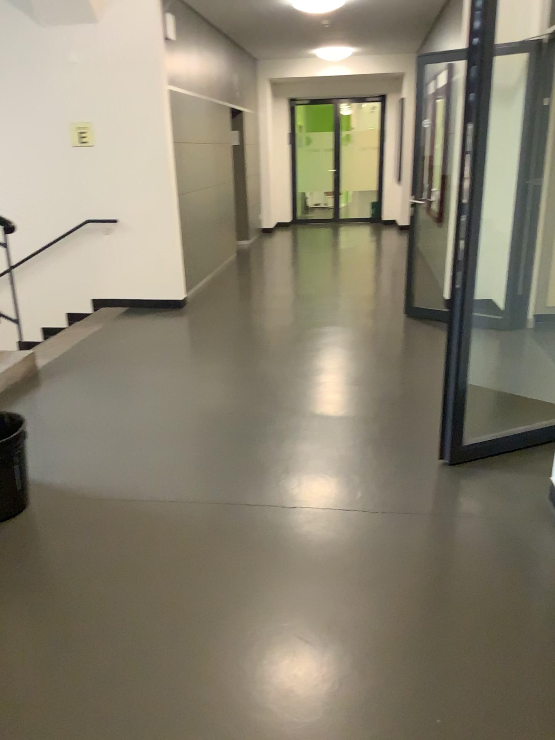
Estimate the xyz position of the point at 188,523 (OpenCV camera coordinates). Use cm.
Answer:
(-38, 69, 263)

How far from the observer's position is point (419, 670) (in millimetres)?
1859

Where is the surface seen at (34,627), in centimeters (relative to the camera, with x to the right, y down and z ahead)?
(-81, 89, 206)

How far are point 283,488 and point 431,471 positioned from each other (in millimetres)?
736

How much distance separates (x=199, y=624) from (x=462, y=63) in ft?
7.77

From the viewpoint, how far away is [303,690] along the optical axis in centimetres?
180

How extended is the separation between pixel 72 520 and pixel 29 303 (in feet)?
8.64

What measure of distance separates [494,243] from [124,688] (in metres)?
2.88

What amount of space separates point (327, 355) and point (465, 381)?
48.2 inches

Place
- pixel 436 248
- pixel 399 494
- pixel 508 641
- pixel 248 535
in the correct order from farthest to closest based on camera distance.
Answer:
pixel 436 248, pixel 399 494, pixel 248 535, pixel 508 641

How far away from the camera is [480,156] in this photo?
2.55 metres

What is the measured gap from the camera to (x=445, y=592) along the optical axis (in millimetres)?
2182

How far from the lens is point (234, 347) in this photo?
16.3 feet

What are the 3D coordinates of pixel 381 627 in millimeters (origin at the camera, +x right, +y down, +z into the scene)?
(347, 875, 2027)

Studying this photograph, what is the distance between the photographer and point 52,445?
11.1ft

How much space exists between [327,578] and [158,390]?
2179 mm

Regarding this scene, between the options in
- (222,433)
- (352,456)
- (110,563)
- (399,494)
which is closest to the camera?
(110,563)

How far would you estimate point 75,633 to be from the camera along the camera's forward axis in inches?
80.2

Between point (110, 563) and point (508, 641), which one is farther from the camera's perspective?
point (110, 563)

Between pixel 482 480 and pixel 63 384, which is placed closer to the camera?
pixel 482 480

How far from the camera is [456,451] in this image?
3.03 m

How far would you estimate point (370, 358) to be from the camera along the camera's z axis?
4.60 metres
